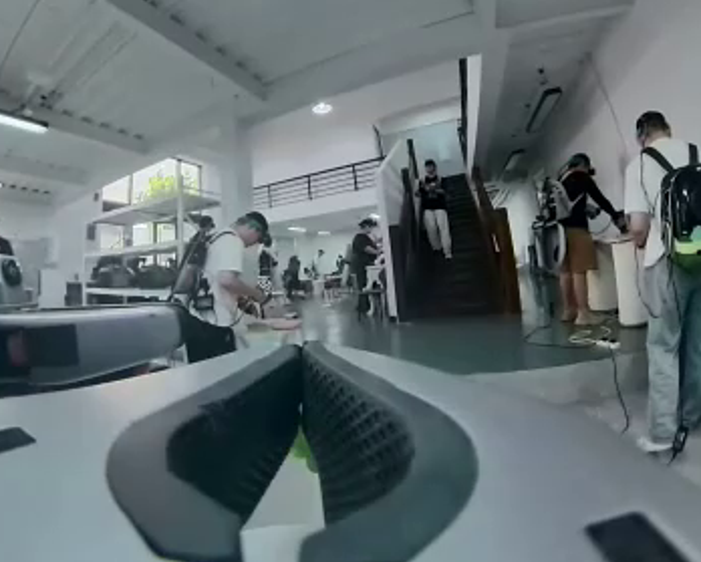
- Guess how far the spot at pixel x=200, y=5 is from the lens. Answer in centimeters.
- 131.1cm
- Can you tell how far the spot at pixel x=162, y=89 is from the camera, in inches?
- 84.5in
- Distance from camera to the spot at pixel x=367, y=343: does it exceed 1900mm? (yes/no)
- Yes
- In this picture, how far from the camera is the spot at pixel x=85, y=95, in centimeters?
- 190.4cm
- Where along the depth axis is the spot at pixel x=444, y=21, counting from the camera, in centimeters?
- 184.6cm
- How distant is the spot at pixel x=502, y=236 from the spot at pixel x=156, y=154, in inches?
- 174.9in
